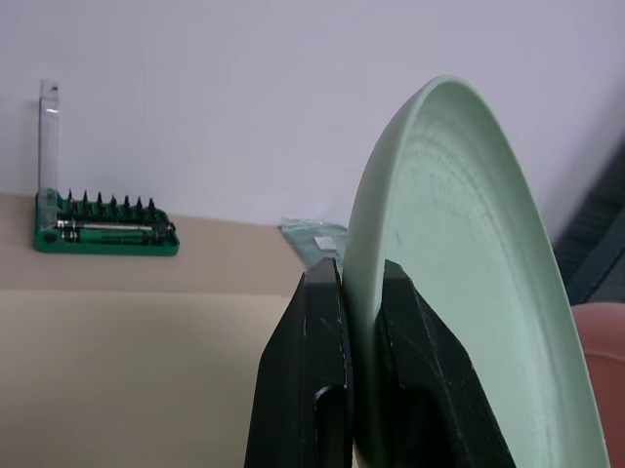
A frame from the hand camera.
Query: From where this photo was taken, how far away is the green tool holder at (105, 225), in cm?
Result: About 44.9 cm.
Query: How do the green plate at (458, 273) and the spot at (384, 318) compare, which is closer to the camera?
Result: The spot at (384, 318).
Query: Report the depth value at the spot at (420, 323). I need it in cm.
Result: About 6.7 cm.
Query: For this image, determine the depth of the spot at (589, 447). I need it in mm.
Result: About 181 mm.
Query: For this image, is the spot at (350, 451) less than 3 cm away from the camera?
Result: No.
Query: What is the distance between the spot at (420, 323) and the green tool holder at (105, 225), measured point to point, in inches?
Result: About 18.2 in.
